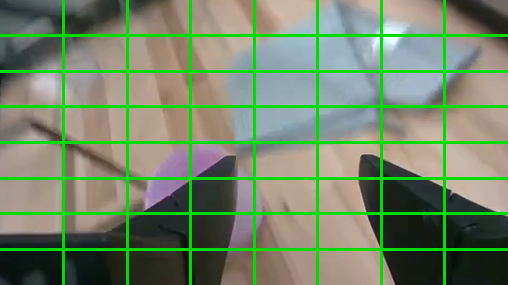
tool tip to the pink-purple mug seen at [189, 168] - 7.8 in
